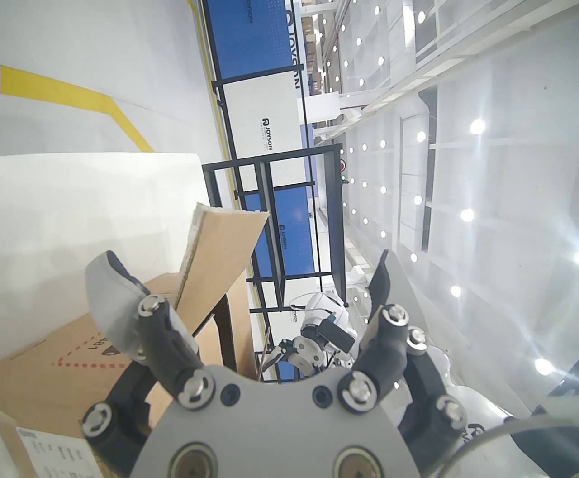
The surface at 192,15 is farther from the camera than the surface at 119,67 by 1092 mm.
Of the surface at 311,340 and the surface at 236,65, the more distant from the viewpoint is the surface at 236,65.
Between the surface at 389,325 and the surface at 208,454, the greater distance from the camera belongs to the surface at 389,325.
The surface at 208,454 lies at a distance from the surface at 311,340 of about 463 mm.
The surface at 284,125 appears at a camera distance of 2816 mm.
